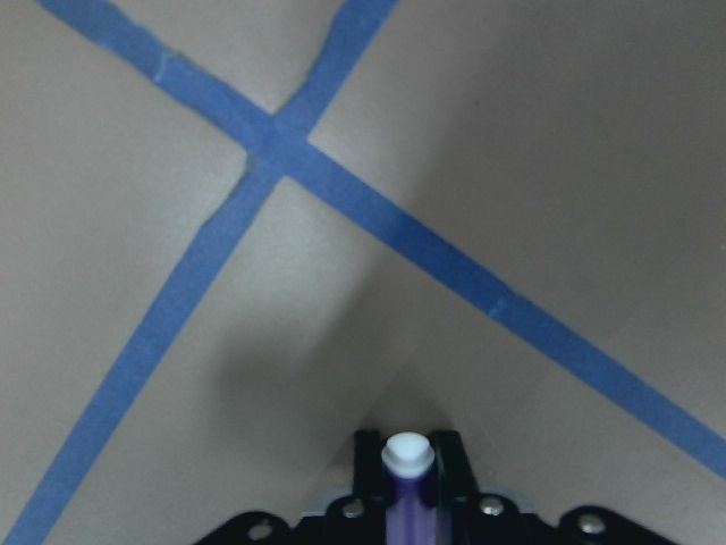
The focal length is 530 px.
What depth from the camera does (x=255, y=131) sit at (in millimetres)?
128

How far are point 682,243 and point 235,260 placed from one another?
11.8cm

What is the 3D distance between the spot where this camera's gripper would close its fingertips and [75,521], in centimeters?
10.3

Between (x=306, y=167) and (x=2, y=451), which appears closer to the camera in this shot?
(x=306, y=167)

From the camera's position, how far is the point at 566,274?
0.462 ft

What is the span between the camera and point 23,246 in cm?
13.5

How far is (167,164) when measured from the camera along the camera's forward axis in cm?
13.0

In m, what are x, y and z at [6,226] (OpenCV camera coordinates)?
(-0.092, -0.012, 0.133)

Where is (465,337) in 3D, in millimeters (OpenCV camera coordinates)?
(28, 17, 146)

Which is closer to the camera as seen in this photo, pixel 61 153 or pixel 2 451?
pixel 61 153

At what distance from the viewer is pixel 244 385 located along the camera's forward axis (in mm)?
148

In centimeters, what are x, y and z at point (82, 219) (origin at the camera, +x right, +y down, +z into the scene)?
(-7.2, -1.4, 13.3)

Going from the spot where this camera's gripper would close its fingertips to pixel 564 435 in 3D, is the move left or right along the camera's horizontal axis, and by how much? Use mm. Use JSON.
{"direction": "right", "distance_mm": 46}

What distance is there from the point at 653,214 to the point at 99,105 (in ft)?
0.463

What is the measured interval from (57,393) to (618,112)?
0.547ft

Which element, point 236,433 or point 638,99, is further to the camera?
point 236,433

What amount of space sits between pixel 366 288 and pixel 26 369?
97mm

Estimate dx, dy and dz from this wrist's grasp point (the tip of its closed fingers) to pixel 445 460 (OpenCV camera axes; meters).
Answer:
(0.008, -0.010, -0.026)

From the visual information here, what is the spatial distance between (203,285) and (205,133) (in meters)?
0.039

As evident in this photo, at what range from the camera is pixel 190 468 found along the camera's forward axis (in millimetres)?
156

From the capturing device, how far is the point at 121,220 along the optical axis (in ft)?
0.439

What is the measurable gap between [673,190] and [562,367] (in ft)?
0.181

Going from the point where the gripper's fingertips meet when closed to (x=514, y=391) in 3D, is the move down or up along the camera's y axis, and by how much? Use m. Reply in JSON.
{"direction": "up", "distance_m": 0.024}

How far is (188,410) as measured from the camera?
0.493ft

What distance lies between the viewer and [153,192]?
0.433 feet
